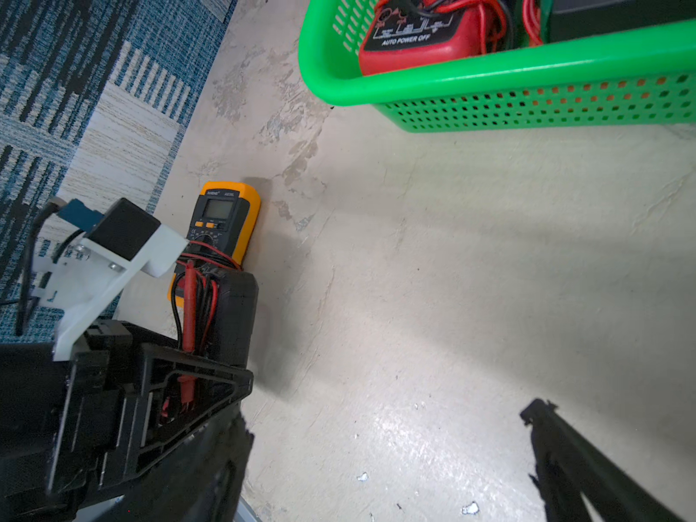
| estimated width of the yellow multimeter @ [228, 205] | 7.6 cm |
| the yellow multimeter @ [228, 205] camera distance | 33.9 cm |
